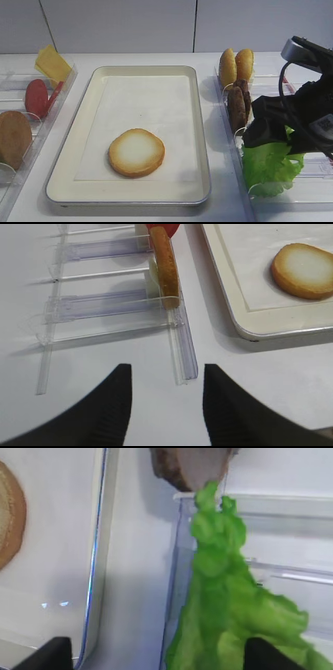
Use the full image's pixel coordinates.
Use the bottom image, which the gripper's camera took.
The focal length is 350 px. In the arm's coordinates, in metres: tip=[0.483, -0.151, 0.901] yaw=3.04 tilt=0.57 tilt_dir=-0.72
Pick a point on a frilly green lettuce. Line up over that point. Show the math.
Frilly green lettuce: pixel (224, 608)
Spot straight below the gripper: (177, 646)
Error right in the picture ≈ 0.019 m
Error up in the picture ≈ 0.017 m
Picture right, in the arm's axes = (cos(yaw), sin(yaw)) = (cos(3.04), sin(3.04)) = (-0.995, 0.101)
Picture up, in the arm's axes = (-sin(yaw), cos(yaw)) = (-0.101, -0.995)
Move = error right · picture right + error up · picture up = 0.019 · (-0.995, 0.101) + 0.017 · (-0.101, -0.995) = (-0.021, -0.015) m
Goal = tip + move = (0.483, -0.151) + (-0.021, -0.015) = (0.462, -0.166) m
Length of the move = √((-0.021)² + (-0.015)²) = 0.026 m
Lined up before the move (within 0.02 m)? 0.026 ≥ 0.02, so no
